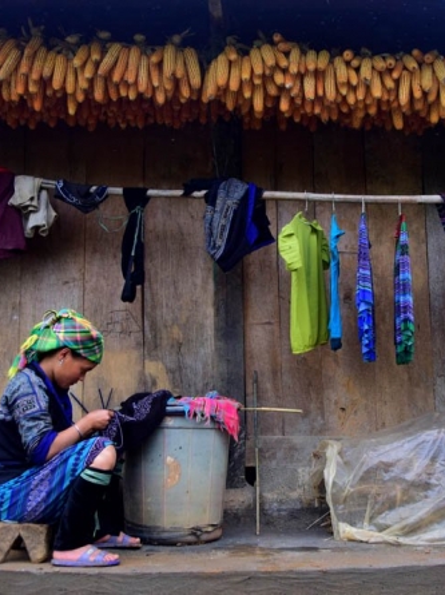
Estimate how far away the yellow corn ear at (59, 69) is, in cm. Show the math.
Edge pixels: (62, 53), (56, 90)
True span ≈ 21.2 cm
Span in pixels = √((62 − 56)² + (90 − 53)²) = 37 px
Focal length ≈ 790 px
Distance = focal length × true span ÷ span in pixels = 790 × 21.2 ÷ 37 = 452.6 cm
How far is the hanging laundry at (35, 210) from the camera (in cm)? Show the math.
Edge pixels: (18, 175), (46, 236)
True span ≈ 42.4 cm
Span in pixels = √((46 − 18)² + (236 − 175)²) = 67 px
Distance = focal length × true span ÷ span in pixels = 790 × 42.4 ÷ 67 = 499.9 cm
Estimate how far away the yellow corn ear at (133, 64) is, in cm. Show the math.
Edge pixels: (136, 45), (128, 83)
True span ≈ 22.7 cm
Span in pixels = √((136 − 128)² + (83 − 45)²) = 39 px
Distance = focal length × true span ÷ span in pixels = 790 × 22.7 ÷ 39 = 459.8 cm
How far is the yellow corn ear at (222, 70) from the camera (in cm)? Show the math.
Edge pixels: (222, 53), (223, 88)
True span ≈ 20.9 cm
Span in pixels = √((223 − 222)² + (88 − 53)²) = 35 px
Distance = focal length × true span ÷ span in pixels = 790 × 20.9 ÷ 35 = 471.7 cm
